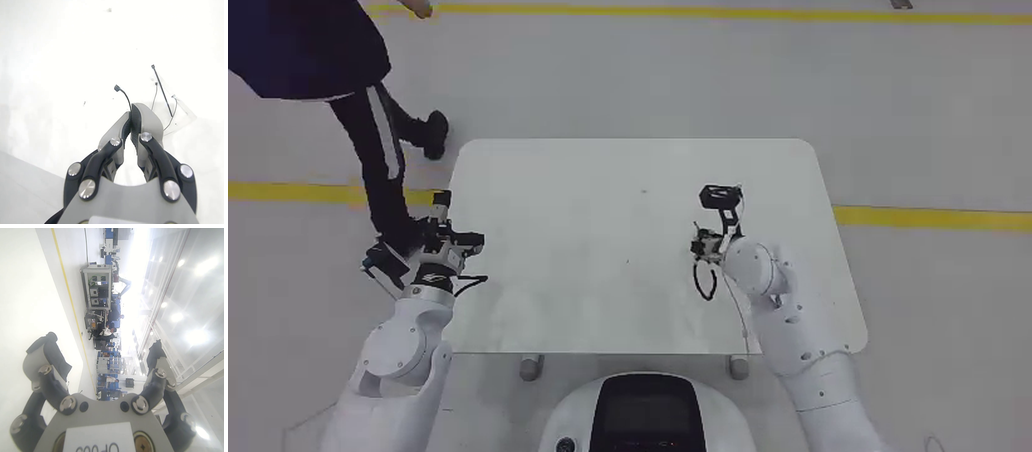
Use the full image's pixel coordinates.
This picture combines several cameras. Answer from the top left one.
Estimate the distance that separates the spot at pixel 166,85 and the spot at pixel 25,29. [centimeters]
42.2 cm
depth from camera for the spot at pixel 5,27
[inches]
15.8 in
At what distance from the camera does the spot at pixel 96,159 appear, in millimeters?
77 mm
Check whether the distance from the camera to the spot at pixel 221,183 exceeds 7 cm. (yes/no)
yes
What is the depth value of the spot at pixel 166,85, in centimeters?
19.0 cm
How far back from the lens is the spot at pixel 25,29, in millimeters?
358 mm
